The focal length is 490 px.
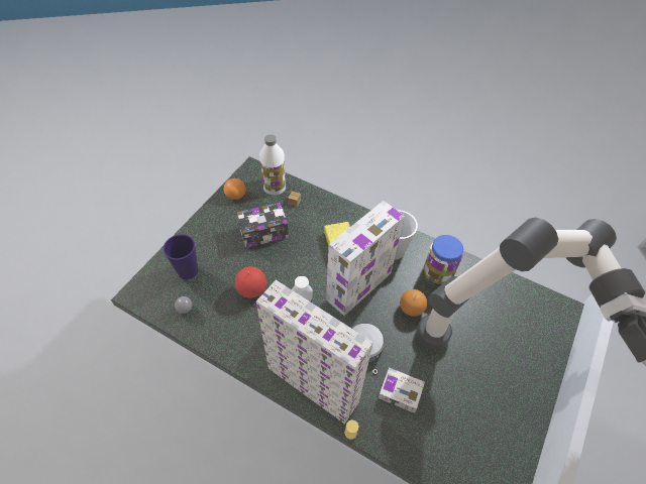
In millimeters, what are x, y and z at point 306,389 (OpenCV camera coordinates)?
(-35, 307, 1007)

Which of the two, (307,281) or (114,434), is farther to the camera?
(114,434)

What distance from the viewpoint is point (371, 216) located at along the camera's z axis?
1.041 m

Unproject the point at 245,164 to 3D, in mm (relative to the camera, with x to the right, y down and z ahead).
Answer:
(-230, -230, 1449)

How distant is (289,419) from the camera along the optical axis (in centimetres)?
178.4

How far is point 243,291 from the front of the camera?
3.733ft

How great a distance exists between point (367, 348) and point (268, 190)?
701 millimetres

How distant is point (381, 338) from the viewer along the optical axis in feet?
3.563

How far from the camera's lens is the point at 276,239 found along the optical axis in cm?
128.1

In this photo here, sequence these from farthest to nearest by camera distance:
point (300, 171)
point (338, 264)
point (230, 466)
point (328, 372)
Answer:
1. point (300, 171)
2. point (230, 466)
3. point (338, 264)
4. point (328, 372)

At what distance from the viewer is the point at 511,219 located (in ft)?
7.784

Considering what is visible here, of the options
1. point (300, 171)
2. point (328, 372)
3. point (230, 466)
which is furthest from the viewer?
point (300, 171)

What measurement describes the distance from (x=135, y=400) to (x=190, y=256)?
96.5cm

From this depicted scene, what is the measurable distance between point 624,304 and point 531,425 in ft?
1.358

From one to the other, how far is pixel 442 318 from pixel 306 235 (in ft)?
1.455

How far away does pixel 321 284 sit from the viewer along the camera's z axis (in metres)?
1.207

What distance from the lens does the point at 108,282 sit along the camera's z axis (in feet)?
6.944

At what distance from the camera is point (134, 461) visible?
1691mm

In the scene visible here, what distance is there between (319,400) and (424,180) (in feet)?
5.664

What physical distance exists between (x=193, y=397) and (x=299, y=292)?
3.307 feet

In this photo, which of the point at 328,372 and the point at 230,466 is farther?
the point at 230,466

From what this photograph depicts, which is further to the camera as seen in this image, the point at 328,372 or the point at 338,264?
the point at 338,264

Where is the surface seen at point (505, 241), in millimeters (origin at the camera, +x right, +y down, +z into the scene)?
(275, -1, 732)
